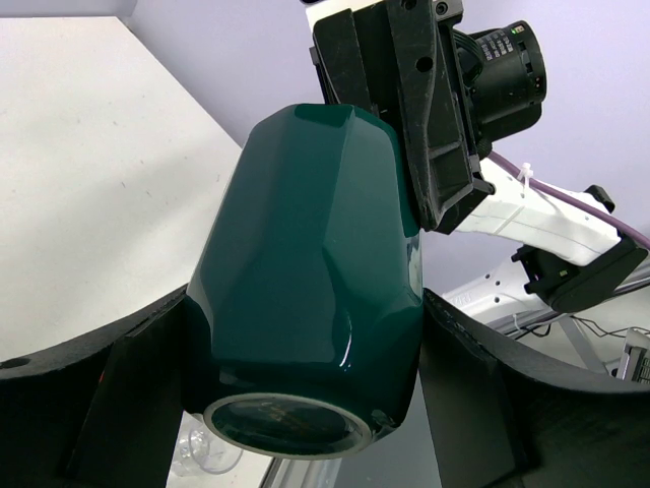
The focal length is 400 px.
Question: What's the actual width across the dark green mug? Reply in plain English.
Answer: Somewhere near 6.8 cm.

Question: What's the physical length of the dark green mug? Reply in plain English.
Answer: Roughly 12.3 cm.

